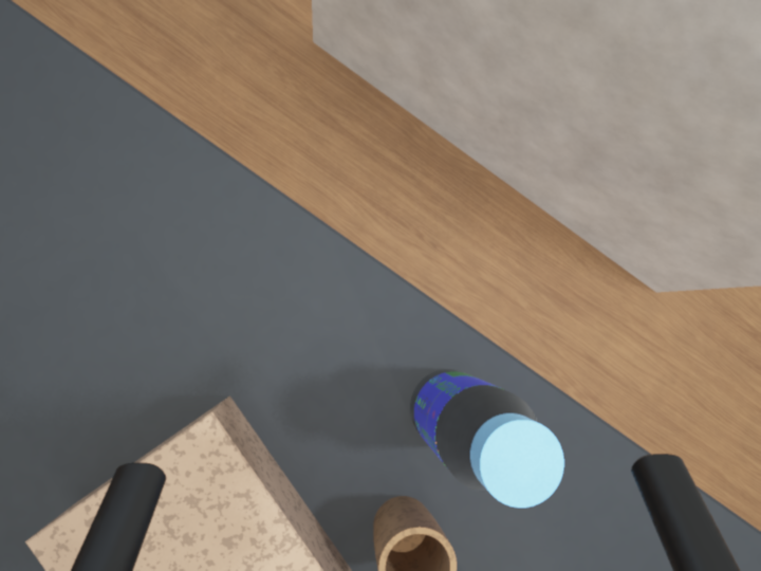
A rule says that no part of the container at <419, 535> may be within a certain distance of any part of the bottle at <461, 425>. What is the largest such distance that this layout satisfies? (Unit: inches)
1.1
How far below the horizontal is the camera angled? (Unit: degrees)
84
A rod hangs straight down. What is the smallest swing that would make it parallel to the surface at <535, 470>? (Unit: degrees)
90
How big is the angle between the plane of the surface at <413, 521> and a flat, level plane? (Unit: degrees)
90
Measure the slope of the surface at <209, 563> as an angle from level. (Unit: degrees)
0
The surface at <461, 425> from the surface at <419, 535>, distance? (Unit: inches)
4.6
